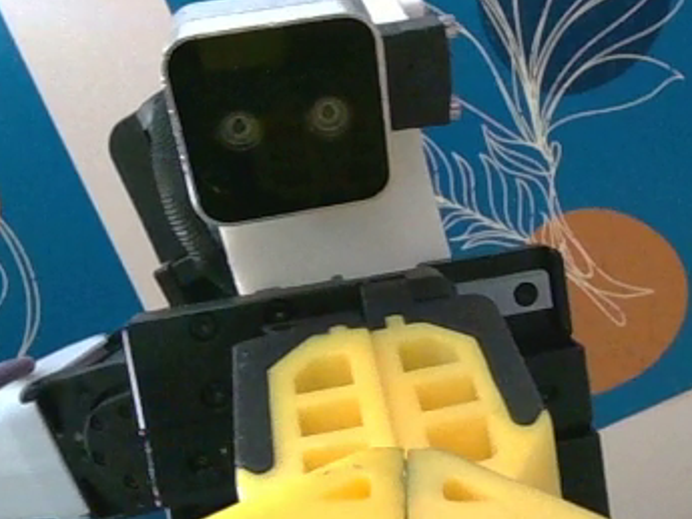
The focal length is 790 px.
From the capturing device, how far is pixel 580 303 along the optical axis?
666 millimetres

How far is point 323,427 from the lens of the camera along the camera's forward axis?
0.442 ft

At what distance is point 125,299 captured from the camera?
0.676 meters

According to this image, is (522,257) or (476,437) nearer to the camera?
(476,437)

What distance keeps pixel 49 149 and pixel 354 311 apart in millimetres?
554

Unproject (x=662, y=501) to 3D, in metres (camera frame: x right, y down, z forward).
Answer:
(0.282, 0.216, 0.697)

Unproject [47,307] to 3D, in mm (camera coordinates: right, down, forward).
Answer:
(-248, 39, 678)

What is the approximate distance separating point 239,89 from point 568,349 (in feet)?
0.312

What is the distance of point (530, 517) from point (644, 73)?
62.7cm

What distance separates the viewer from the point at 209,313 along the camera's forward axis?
0.554 feet

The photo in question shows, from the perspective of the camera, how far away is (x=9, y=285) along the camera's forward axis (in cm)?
67.5

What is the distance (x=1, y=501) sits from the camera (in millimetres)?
305

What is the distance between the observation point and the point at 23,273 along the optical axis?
673 millimetres

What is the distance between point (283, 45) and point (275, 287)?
61 millimetres

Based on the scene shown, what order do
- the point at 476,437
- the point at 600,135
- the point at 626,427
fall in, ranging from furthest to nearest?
the point at 626,427 → the point at 600,135 → the point at 476,437

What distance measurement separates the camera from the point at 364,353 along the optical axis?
0.144m

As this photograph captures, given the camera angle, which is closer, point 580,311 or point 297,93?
point 297,93

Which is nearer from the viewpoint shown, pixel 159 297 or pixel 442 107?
pixel 442 107

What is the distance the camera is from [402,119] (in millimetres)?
169

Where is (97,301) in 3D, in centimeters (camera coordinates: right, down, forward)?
(-20.7, 3.4, 67.6)

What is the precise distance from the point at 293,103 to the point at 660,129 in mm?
561

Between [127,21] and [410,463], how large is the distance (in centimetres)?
61.4

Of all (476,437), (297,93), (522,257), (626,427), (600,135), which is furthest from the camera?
(626,427)
